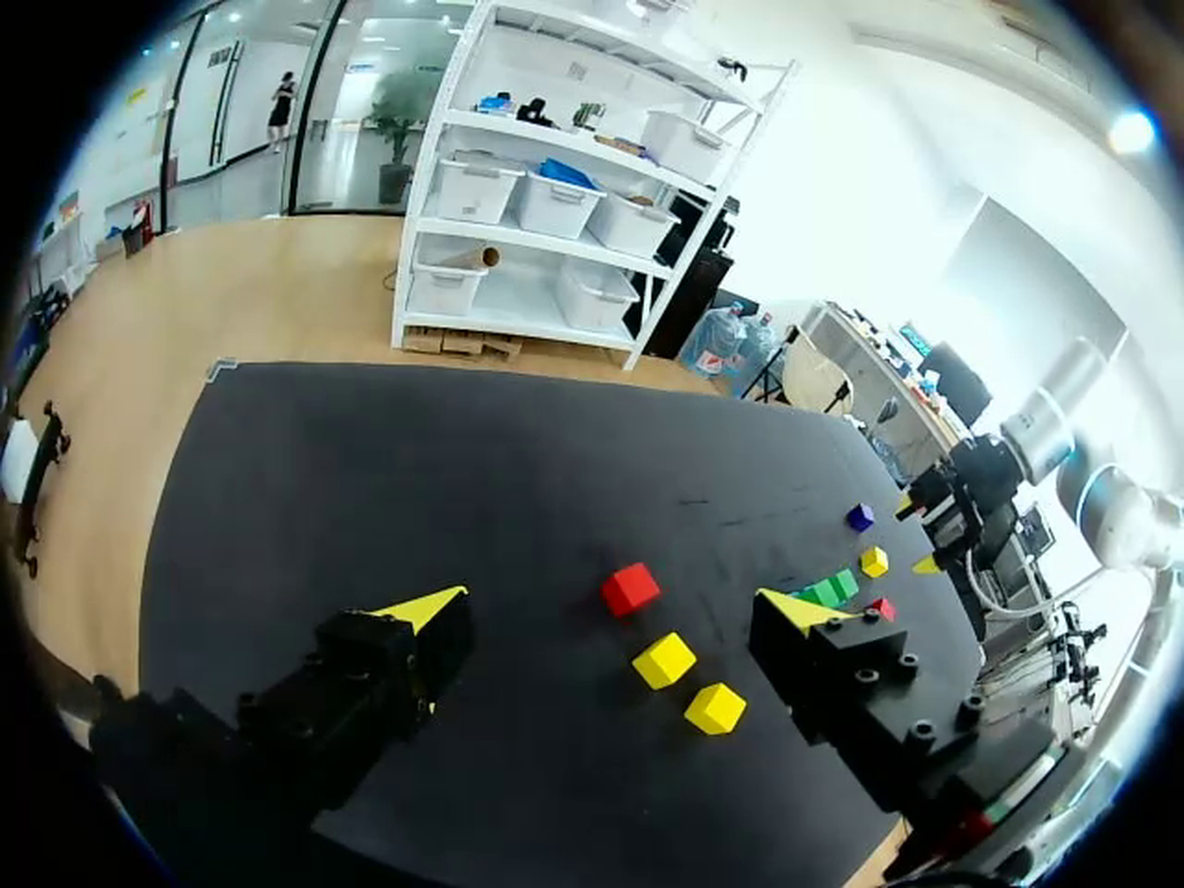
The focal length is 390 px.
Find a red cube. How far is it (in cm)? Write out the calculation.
Pixel: (631, 587)
Edges: (607, 602), (651, 575)
Size in the image = sqrt((651 - 607)^2 + (602 - 575)^2) = 52 px
True size ≈ 4.0 cm
Depth = focal length * true size / size in the image = 390 * 4.0 / 52 = 30.0 cm
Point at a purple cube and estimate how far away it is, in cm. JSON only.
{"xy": [861, 518], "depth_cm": 50.5}
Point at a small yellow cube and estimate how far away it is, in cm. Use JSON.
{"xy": [874, 563], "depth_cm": 44.1}
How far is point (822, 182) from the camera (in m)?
1.810
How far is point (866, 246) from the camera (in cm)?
217.9
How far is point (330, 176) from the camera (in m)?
1.724
